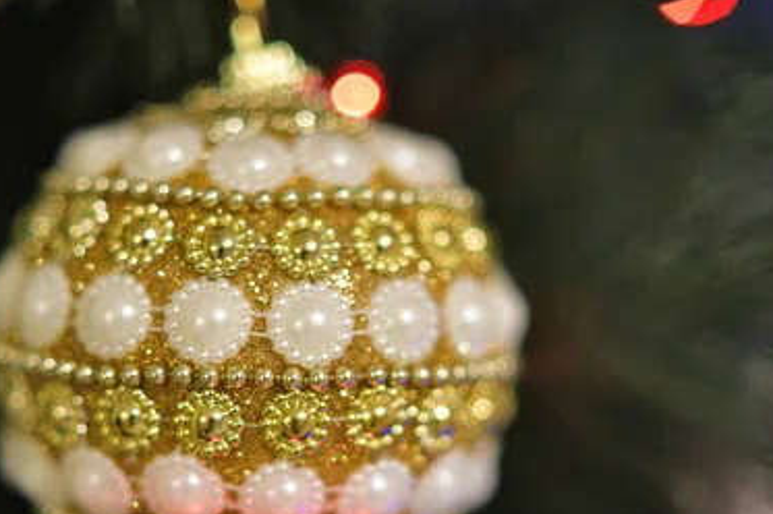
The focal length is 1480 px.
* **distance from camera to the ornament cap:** 23.6 centimetres
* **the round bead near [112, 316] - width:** 1.2 centimetres
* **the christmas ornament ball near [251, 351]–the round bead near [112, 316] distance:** 2.1 centimetres
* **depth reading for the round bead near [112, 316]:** 21.1 centimetres
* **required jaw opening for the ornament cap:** 1.4 centimetres
